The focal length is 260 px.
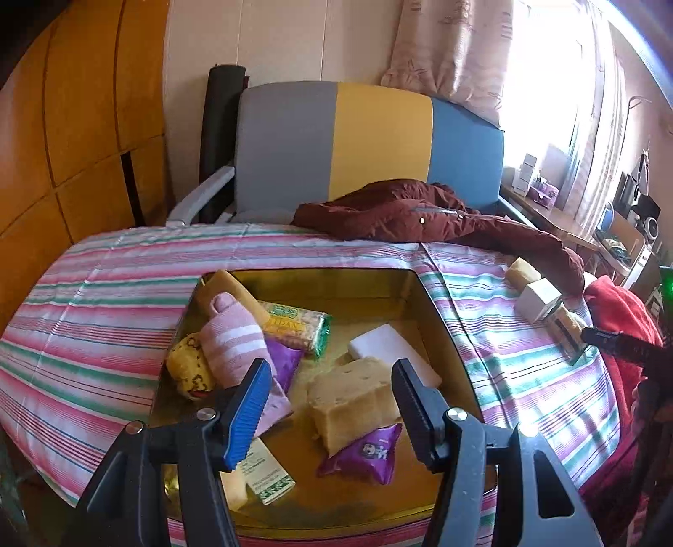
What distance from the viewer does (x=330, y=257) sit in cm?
42.2

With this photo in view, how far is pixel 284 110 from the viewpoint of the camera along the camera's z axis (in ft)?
2.564

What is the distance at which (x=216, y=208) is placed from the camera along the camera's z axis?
3.295 feet

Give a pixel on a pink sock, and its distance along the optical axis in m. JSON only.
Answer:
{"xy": [236, 341], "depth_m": 0.195}

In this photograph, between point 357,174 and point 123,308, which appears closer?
point 123,308

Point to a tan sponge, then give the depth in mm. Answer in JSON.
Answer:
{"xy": [353, 399], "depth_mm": 180}

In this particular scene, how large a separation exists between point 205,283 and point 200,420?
252mm

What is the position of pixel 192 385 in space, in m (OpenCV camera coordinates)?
(-0.113, 0.075, 0.181)

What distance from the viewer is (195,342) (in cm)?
19.8

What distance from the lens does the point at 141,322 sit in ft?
0.956

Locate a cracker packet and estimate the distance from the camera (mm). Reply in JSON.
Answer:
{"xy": [294, 328], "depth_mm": 276}

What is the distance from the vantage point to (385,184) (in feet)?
1.858

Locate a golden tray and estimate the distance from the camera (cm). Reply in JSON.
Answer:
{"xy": [418, 319], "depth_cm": 31.2}

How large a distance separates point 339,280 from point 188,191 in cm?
130.6

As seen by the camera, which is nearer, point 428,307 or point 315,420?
point 315,420

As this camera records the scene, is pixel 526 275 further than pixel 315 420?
Yes

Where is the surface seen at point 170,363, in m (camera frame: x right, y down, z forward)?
(-0.137, 0.060, 0.185)

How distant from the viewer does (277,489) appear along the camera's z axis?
0.146 metres

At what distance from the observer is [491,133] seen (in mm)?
797

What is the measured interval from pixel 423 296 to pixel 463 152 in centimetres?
90.1

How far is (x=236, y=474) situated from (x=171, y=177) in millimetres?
1502

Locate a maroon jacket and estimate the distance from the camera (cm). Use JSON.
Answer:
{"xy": [420, 219], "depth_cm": 44.8}

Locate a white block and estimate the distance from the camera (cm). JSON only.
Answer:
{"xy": [390, 353], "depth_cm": 26.4}
